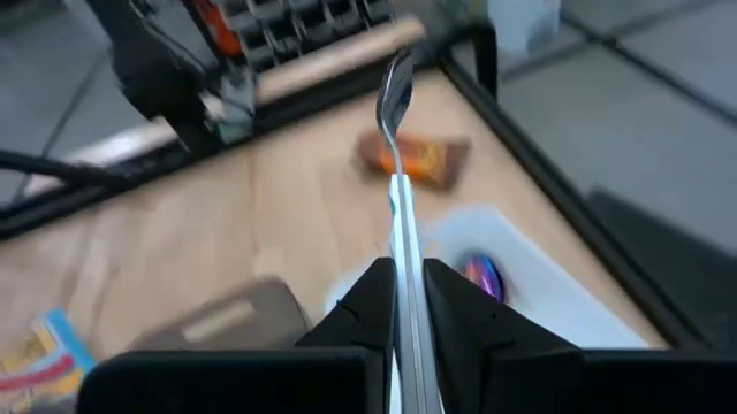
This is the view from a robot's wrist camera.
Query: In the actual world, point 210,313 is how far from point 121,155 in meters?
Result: About 0.45 m apart.
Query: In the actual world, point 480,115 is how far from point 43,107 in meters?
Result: About 4.03 m apart.
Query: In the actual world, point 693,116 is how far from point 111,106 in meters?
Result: About 3.48 m apart.
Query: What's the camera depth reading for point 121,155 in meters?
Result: Its depth is about 0.60 m.
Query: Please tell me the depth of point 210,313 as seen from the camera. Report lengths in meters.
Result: It's roughly 0.28 m from the lens.
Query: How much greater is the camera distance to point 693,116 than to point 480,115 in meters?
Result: Point 693,116 is 0.96 m farther back.
